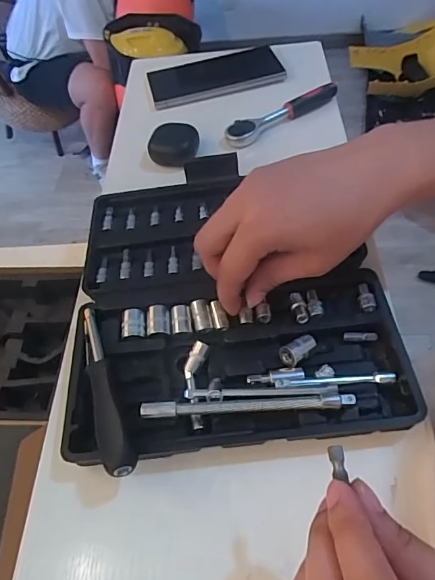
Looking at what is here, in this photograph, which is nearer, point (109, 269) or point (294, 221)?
point (294, 221)

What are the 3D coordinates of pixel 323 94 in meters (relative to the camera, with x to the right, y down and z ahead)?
(0.117, -0.216, 0.485)

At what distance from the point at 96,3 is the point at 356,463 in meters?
1.715

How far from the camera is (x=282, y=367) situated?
0.992ft

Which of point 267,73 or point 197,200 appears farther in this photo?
point 267,73

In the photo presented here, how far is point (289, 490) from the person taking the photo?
265 mm

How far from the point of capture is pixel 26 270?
0.724m

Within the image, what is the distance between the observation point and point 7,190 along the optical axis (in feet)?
6.756

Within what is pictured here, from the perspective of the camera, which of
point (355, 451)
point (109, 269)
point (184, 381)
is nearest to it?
point (355, 451)

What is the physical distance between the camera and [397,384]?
287mm

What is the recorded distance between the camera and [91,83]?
1.634 meters

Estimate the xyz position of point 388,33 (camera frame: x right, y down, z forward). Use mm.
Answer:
(942, -1416, 2432)

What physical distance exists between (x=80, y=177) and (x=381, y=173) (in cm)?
198.7

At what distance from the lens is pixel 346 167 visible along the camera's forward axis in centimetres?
26.1

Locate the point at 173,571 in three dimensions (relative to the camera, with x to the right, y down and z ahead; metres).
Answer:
(-0.025, 0.159, 0.249)

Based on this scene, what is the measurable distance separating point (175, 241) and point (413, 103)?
2187 mm

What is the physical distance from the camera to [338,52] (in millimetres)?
2476

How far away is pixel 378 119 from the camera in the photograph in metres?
2.095

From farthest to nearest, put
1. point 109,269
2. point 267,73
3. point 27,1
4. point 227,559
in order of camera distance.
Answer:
point 27,1 → point 267,73 → point 109,269 → point 227,559

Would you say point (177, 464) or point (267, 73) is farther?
point (267, 73)

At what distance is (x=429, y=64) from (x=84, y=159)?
1.838 meters

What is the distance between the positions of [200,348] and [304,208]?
120 mm

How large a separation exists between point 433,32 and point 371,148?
2.515 m
